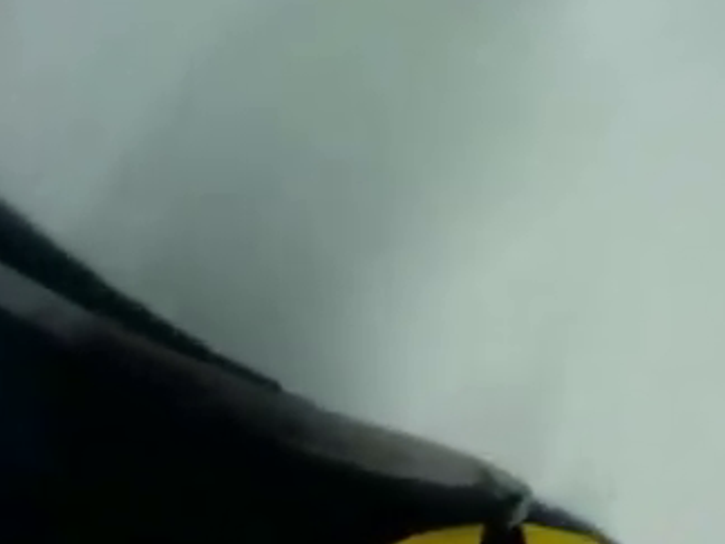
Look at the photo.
**Question:** what depth is the spot at pixel column 242, row 310 at
(in centimeters) Digits only.
**Answer:** 12.7

**Question:** what depth is the spot at pixel column 674, row 473 at
(in centimeters) Digits only.
**Answer:** 12.4

**Question:** what depth is the spot at pixel column 222, row 12 at
(in centimeters) Digits only.
**Answer:** 15.5

**Question:** what depth is the spot at pixel column 106, row 269 at
(in centimeters) Digits only.
**Answer:** 12.6

**Question:** what depth is the spot at pixel column 175, row 63 at
(in centimeters) Digits only.
**Answer:** 14.7

**Question:** what depth is the spot at pixel column 663, row 171 at
(in centimeters) Digits only.
**Answer:** 15.5

**Question:** Find the real distance, not the image one, between the spot at pixel column 175, row 63 and the spot at pixel column 242, row 310. (in centimeters) Digits only.
**Answer:** 9.2

**Question:** Kindly provide the distance between the spot at pixel column 674, row 473 and the spot at pixel column 663, row 171. (in centimeters) Digits only.
**Answer:** 11.6

